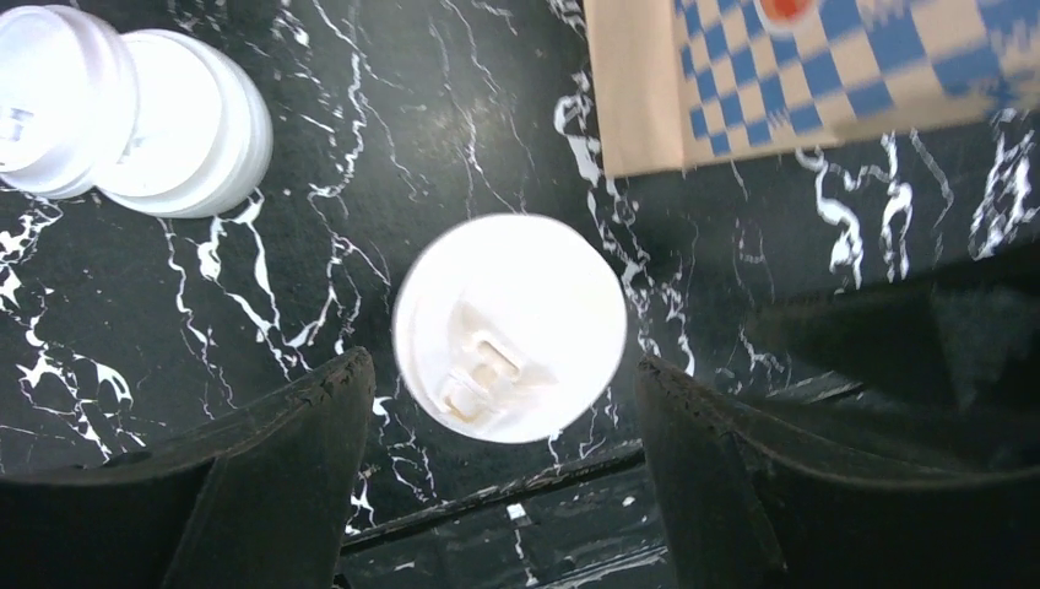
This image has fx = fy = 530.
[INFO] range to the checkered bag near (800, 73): 14.6 cm
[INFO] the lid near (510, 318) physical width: 9.0 cm
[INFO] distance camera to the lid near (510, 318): 20.4 cm
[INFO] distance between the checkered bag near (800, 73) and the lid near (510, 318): 12.2 cm
